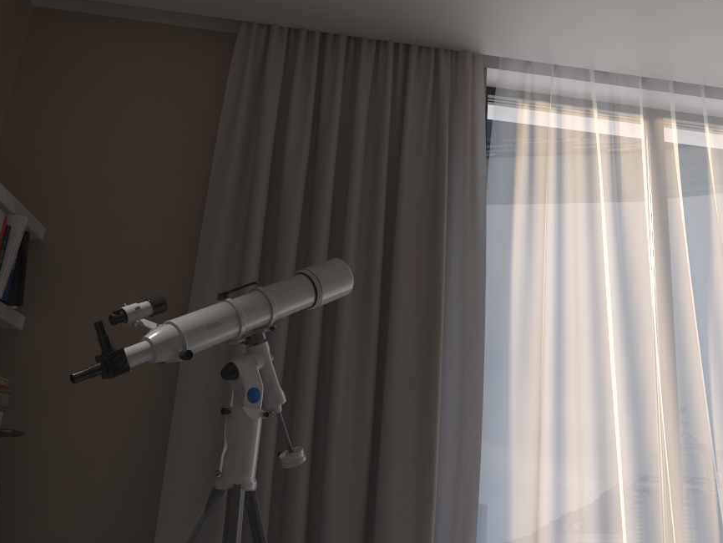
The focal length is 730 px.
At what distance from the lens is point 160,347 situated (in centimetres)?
176

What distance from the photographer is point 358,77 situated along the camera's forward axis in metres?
2.90

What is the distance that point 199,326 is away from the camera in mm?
1826

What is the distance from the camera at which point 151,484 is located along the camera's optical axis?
2.55 meters

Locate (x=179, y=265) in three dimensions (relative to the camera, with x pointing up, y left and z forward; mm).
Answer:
(24, 661, 2764)

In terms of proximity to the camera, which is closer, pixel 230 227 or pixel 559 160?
pixel 230 227

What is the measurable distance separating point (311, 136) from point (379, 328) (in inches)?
31.9

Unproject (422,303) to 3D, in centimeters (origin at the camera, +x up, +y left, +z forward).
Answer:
(-11, -22, 262)

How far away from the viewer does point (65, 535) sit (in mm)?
2489

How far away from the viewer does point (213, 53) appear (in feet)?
9.91

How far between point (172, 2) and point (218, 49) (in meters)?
0.24

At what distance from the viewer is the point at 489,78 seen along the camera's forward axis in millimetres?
3168

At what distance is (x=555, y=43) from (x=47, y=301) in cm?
214

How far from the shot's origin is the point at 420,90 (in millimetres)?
2944

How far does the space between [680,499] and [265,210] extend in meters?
1.86

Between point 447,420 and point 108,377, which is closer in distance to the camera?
point 108,377

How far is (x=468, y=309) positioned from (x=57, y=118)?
171 centimetres

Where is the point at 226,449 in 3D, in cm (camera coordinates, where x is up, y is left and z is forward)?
(-44, 33, 189)

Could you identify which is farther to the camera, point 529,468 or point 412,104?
point 412,104

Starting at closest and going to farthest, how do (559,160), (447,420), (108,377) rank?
(108,377), (447,420), (559,160)

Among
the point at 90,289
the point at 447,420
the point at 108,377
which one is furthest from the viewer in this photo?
the point at 90,289

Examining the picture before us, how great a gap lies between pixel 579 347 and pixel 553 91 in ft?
3.66

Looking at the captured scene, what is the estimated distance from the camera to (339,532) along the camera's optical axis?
7.62 ft
